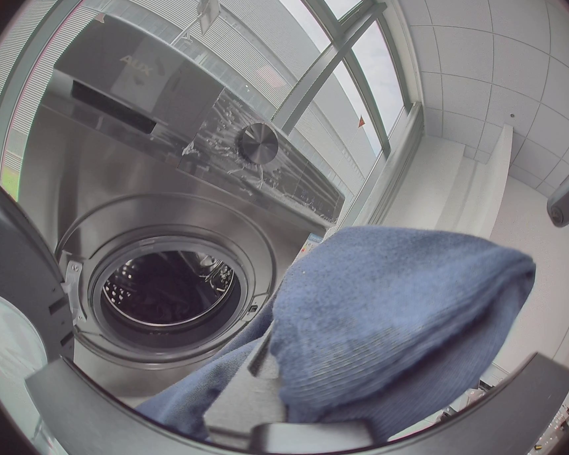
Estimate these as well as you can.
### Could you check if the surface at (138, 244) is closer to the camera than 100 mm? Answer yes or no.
No

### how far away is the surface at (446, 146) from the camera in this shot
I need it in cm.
About 173.3 cm

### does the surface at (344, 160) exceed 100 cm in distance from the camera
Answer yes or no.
Yes

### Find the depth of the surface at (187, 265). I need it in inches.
About 22.5 in

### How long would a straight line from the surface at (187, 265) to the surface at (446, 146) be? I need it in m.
About 3.246 m

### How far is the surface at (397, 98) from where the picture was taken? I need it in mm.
About 1578 mm

